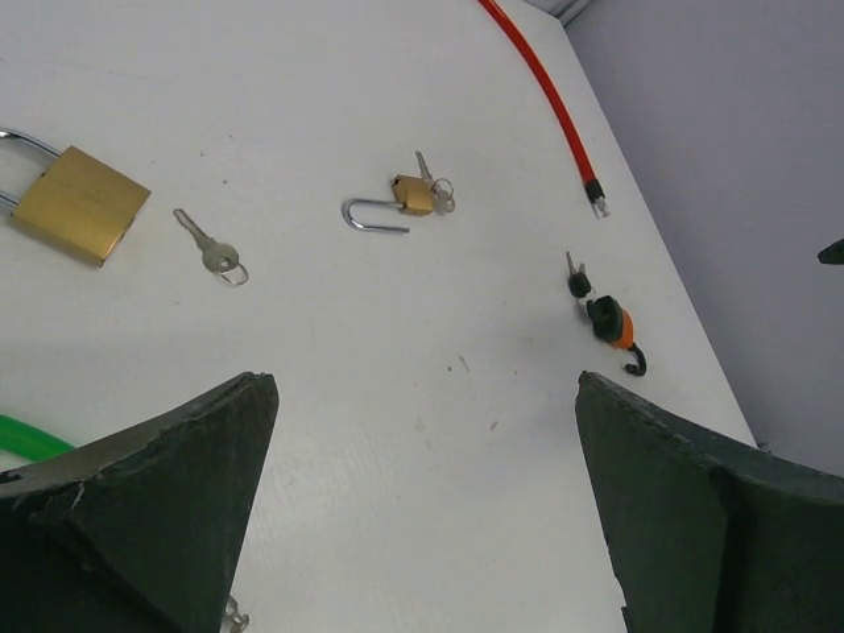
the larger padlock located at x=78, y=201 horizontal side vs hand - Left
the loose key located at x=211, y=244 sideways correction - Left 119 millimetres
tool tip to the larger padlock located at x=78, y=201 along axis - 108 millimetres
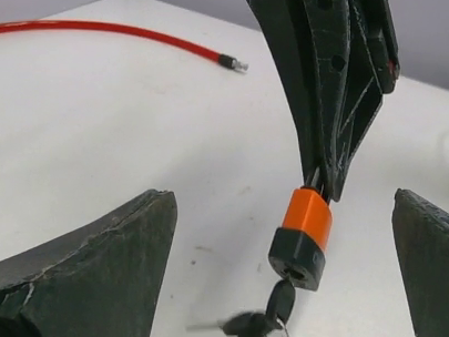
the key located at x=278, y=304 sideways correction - Left 1 millimetre
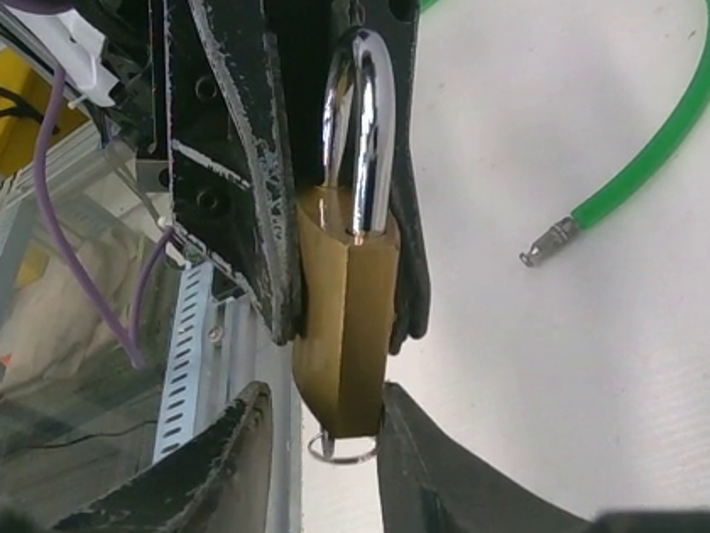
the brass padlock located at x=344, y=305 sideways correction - Right 4 millimetres
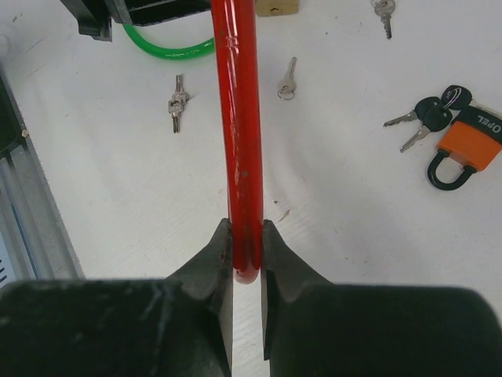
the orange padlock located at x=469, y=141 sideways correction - Right 186 millimetres
